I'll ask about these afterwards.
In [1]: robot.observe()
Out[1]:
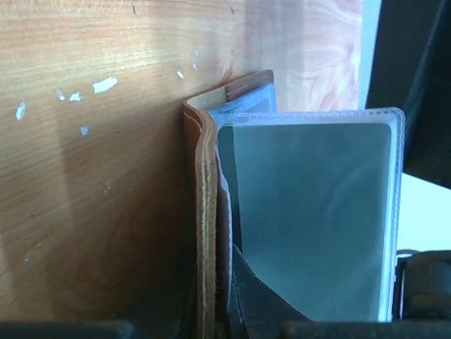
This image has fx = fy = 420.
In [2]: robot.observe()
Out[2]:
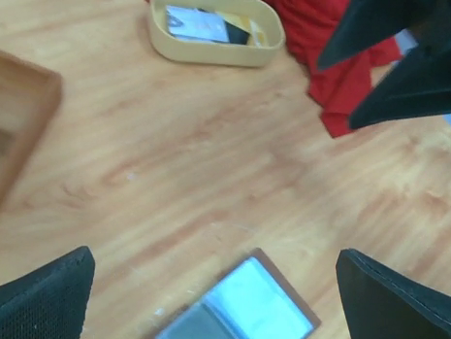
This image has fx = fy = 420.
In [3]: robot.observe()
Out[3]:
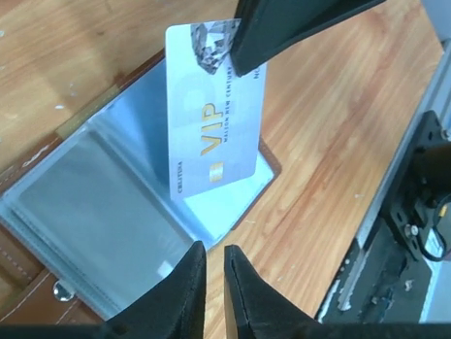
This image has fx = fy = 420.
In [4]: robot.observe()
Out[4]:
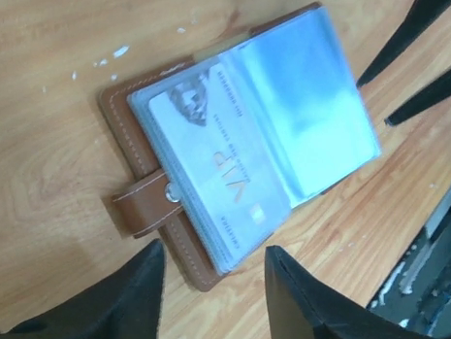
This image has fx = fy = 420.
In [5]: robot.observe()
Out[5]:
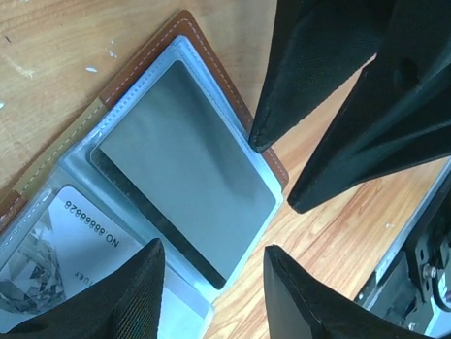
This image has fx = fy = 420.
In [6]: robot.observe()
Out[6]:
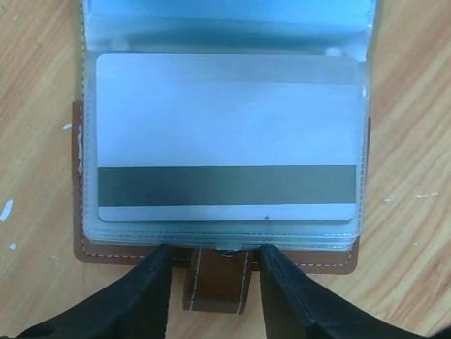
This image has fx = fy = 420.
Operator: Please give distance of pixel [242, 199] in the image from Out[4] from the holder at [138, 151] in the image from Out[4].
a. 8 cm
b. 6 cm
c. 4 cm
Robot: b
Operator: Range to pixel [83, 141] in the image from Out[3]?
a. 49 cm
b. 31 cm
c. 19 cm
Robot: c
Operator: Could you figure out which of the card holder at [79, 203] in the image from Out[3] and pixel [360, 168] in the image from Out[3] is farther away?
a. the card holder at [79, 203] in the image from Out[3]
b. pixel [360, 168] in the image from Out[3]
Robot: b
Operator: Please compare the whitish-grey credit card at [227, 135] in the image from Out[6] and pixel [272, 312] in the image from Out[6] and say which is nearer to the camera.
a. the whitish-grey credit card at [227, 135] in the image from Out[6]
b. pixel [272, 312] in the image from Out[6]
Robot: b
